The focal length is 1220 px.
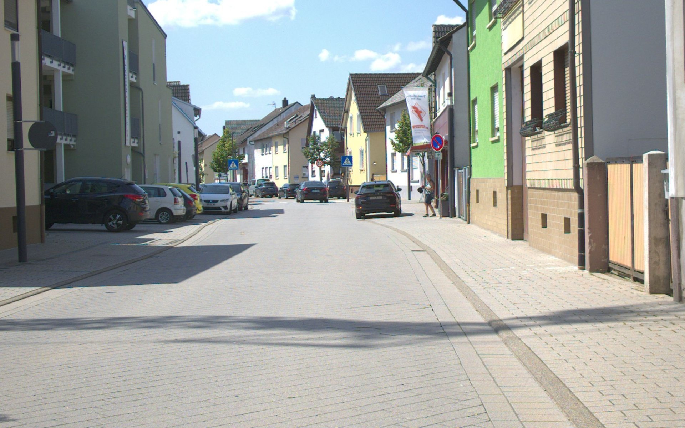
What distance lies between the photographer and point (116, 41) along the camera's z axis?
5379 centimetres

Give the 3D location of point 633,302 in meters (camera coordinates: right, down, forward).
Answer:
(3.31, 1.04, 13.82)

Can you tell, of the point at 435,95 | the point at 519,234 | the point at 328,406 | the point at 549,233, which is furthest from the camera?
the point at 435,95

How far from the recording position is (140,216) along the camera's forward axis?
37.7 m

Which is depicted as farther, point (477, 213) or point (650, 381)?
point (477, 213)

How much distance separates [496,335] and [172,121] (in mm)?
53821

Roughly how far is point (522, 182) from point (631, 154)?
32.2 ft

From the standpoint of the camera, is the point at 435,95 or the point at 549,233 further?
the point at 435,95

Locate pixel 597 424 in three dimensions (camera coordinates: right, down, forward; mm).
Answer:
(1527, 1268, 7265)

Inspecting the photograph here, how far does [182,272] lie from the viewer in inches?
810

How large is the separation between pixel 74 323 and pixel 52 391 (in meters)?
4.69

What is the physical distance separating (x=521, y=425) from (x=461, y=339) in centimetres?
389

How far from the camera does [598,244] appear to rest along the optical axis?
707 inches

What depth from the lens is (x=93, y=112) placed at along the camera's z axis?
5388cm

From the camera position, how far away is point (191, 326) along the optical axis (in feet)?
40.3

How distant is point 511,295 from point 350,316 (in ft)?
9.46

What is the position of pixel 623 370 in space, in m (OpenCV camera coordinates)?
(2.12, 1.20, 9.17)

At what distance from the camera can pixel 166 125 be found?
62.2 meters

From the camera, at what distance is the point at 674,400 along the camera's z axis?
25.9 ft

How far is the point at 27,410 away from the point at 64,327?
4760mm

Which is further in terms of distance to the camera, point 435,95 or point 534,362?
point 435,95

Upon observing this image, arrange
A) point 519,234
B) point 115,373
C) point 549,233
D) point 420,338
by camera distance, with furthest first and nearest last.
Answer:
point 519,234 > point 549,233 > point 420,338 > point 115,373

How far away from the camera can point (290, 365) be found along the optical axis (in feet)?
32.0
